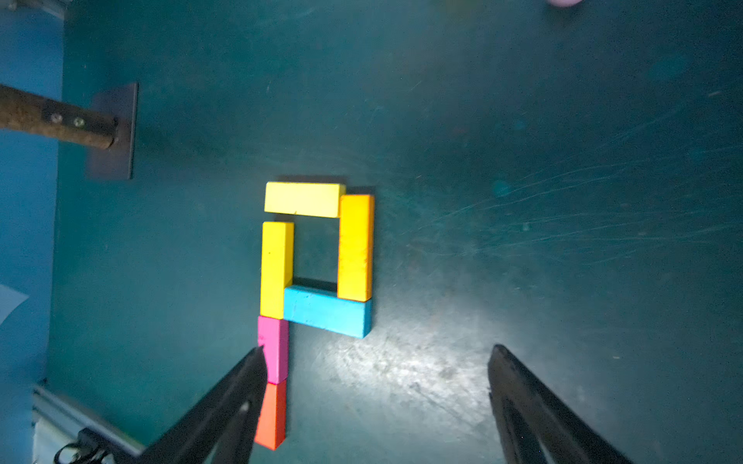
tip-to-orange block near [272, 422] offset ... 4 inches left, 8 inches down, 4 inches forward
the teal block near [313, 306] depth estimate ... 10 inches
the teal block near [313, 306] L/R of the jaws ... Left
